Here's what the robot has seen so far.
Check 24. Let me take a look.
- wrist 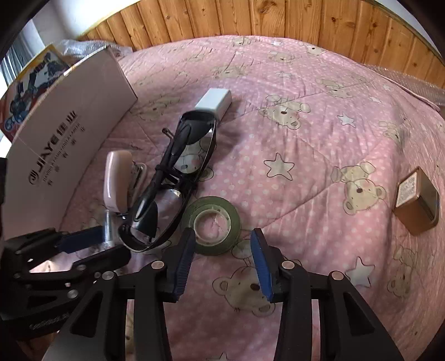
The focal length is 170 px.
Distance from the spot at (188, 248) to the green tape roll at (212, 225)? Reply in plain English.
About 4.1 cm.
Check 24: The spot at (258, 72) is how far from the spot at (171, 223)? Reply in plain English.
About 25.8 cm apart.
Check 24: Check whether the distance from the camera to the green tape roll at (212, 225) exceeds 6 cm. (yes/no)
yes
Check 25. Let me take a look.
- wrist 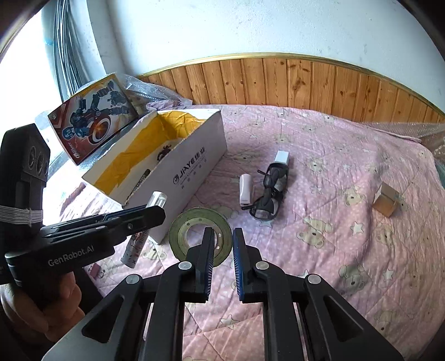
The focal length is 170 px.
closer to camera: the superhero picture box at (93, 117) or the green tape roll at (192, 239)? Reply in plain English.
The green tape roll sits closer.
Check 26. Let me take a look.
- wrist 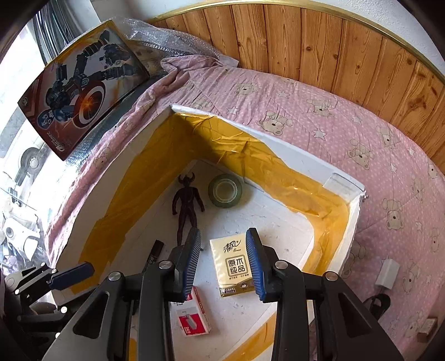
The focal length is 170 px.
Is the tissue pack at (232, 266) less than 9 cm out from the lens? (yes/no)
no
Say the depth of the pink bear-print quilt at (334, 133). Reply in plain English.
I'd estimate 26.4 cm.
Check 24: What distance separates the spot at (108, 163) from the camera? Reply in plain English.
Approximately 13.1 cm.
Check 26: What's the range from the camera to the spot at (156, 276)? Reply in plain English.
That's 6.9 cm.
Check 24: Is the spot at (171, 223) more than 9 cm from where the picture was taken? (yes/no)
yes
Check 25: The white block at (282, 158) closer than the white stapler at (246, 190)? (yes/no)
no
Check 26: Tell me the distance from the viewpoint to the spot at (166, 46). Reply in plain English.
The camera is 37.5 cm from the spot at (166, 46).
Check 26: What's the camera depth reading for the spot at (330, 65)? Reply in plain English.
Somewhere near 25.9 cm.
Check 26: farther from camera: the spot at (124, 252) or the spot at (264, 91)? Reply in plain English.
The spot at (264, 91), it's more distant.
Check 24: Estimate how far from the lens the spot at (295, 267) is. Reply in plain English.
The camera is 7.3 cm from the spot at (295, 267).
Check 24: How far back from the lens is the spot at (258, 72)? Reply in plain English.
Somewhere near 22.9 cm.
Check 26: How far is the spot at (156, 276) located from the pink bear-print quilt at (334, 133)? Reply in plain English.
Somewhere around 34.4 cm.
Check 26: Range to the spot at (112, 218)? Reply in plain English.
About 19.0 cm from the camera.
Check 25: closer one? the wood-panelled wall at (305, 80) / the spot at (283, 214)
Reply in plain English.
The spot at (283, 214) is in front.
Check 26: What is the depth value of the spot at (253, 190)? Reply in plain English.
Depth: 24.5 cm.
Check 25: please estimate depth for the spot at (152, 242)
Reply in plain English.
The camera is 30.2 cm from the spot at (152, 242).
